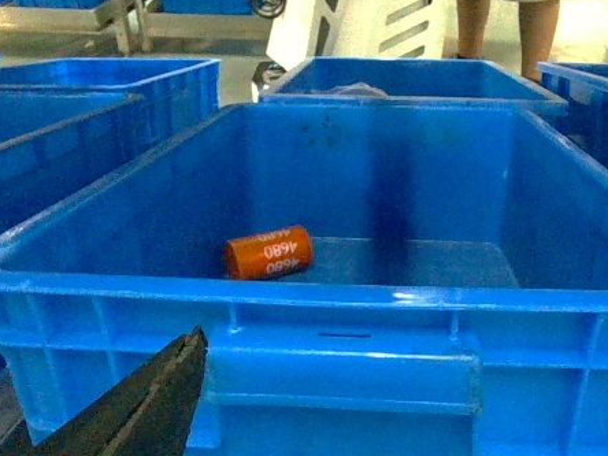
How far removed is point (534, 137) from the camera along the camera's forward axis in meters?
0.497

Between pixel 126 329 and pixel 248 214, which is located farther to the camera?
pixel 248 214

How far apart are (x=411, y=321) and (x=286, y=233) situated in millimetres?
363

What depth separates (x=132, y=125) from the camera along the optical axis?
2.134ft

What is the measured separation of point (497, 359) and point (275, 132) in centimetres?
45.2

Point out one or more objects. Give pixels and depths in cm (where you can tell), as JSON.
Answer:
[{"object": "orange cap", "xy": [269, 252], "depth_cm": 54.3}, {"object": "container", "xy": [352, 297]}]

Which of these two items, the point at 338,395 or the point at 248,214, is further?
the point at 248,214

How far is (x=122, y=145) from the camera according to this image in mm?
627

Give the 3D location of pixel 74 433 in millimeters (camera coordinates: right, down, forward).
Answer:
(-32, 29, 81)

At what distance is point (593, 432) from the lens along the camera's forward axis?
21.7 cm

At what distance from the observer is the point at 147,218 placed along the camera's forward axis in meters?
0.392

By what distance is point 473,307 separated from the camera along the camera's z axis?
0.192 m

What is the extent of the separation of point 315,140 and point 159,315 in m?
0.417

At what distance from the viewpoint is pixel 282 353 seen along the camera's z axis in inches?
8.05

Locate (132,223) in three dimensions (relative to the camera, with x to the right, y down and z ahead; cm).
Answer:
(-11.1, -0.3, 37.1)

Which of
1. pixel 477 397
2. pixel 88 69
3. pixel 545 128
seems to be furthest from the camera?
pixel 88 69

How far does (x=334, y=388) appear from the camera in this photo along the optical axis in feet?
0.673

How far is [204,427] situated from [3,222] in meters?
0.275
